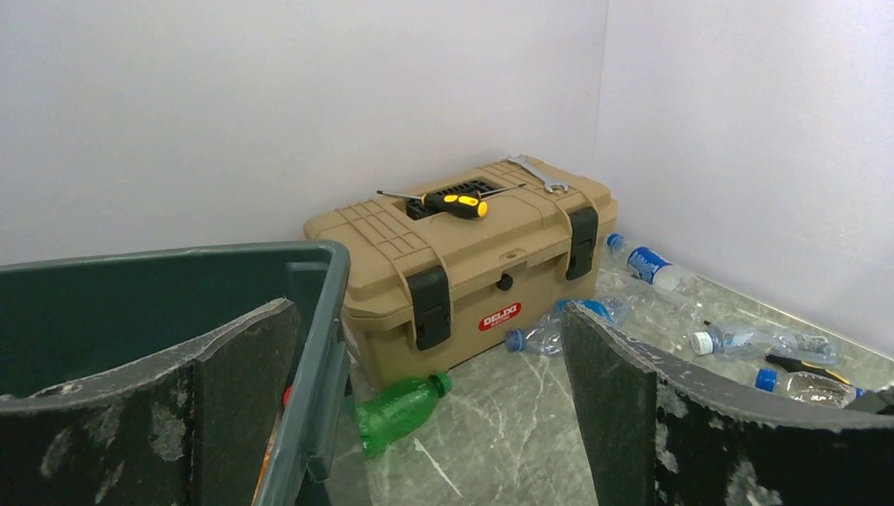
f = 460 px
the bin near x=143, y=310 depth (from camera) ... 34.4 centimetres
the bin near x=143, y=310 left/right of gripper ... Left
